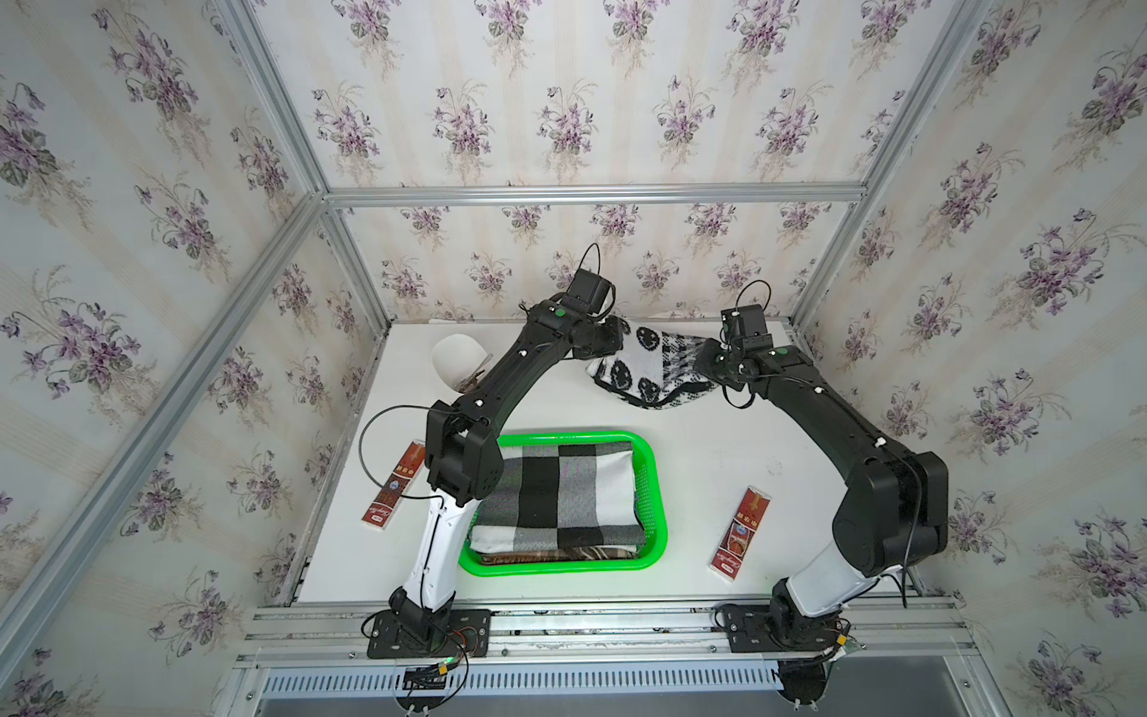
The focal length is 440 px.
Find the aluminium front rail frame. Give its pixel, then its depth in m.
(919, 647), 0.744 m
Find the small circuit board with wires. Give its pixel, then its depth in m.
(433, 677), 0.727 m
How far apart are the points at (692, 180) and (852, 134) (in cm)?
32.5
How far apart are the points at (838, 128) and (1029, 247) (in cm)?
41.2
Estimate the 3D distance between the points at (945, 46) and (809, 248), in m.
0.43
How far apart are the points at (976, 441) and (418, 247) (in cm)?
120.6
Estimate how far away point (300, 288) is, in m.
0.92
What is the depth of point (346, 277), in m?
1.10
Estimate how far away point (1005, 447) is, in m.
0.69
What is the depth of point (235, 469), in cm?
74.3
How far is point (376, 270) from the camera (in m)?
1.14
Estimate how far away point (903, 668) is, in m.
0.72
